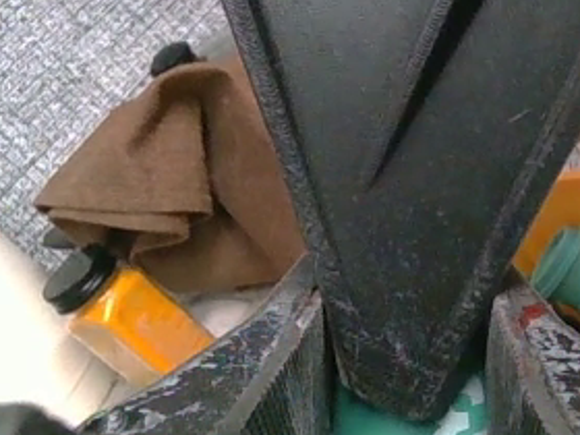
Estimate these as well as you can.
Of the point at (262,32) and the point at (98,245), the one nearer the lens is the point at (262,32).
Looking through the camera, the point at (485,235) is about 0.11 metres away.
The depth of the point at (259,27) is 0.11 metres.
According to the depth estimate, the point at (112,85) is 0.79 metres from the camera.
